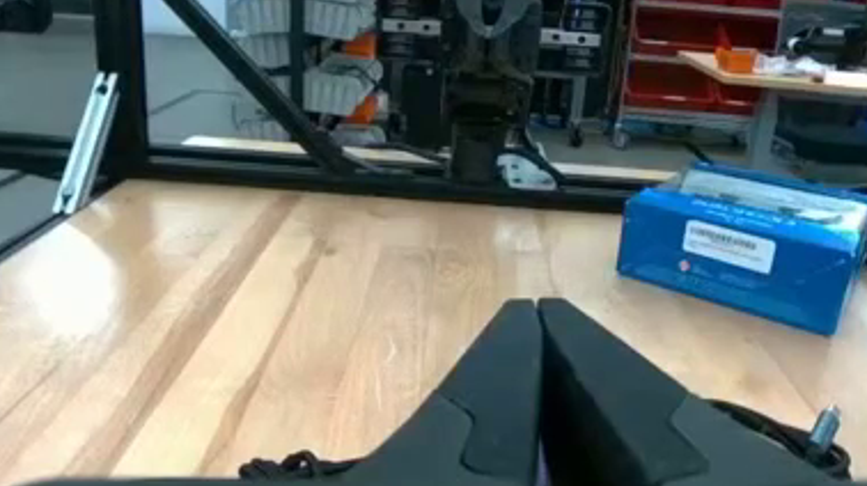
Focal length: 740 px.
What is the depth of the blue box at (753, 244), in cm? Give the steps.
Actual span ≈ 16.6 cm
Endpoints: (625, 216), (858, 267)
Apparent span = √((858 - 625)² + (267 - 216)²) = 239 px
Distance = focal length × actual span / apparent span = 740 × 16.6 / 239 = 51.4 cm
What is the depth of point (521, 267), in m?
0.599
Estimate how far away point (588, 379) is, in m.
0.077
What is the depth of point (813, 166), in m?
2.985
